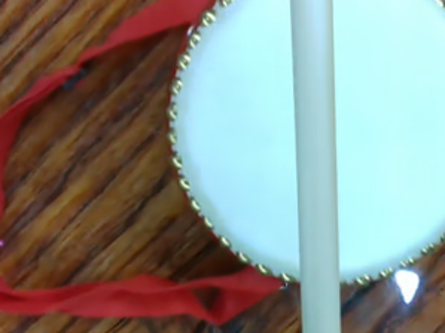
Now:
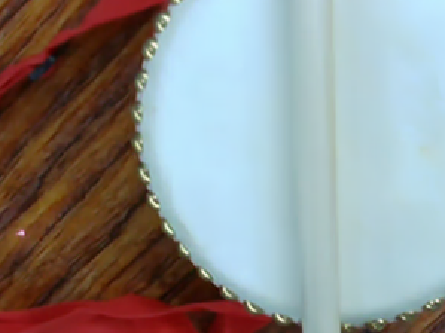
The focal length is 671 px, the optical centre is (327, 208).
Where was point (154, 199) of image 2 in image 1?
[184, 182]
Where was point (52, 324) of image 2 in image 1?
[76, 301]
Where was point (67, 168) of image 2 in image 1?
[89, 165]
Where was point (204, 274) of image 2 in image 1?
[224, 242]
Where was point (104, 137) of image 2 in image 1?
[122, 138]
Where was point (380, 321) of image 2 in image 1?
[366, 278]
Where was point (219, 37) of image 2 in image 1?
[239, 52]
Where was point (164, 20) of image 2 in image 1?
[195, 38]
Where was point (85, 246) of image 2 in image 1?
[104, 233]
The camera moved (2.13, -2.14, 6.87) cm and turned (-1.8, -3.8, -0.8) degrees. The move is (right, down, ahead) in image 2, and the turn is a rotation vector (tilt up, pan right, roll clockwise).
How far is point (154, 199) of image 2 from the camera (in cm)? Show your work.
In image 1: (184, 182)
Lens distortion: small
With the camera's turn undone = (184, 182) rotated by (1.8, 3.8, 0.8) degrees = (230, 160)
Shift in x = 230 - 154 = 76 px
Pixels from centre = 230 - 327 = -97 px
Depth = (focal length * move right - pixels from centre * move ahead) / shift = (671 * 2.13 - (-97) * 6.87) / 76 = (1429.23 - (-666.39)) / 76 = 2095.62 / 76 = 27.6 cm
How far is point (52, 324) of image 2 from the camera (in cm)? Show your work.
In image 1: (76, 301)
Lens distortion: small
With the camera's turn undone = (76, 301) rotated by (1.8, 3.8, 0.8) degrees = (125, 275)
Shift in x = 125 - 52 = 73 px
Pixels from centre = 125 - 327 = -202 px
Depth = (focal length * move right - pixels from centre * move ahead) / shift = (671 * 2.13 - (-202) * 6.87) / 73 = (1429.23 - (-1387.74)) / 73 = 2816.97 / 73 = 38.6 cm
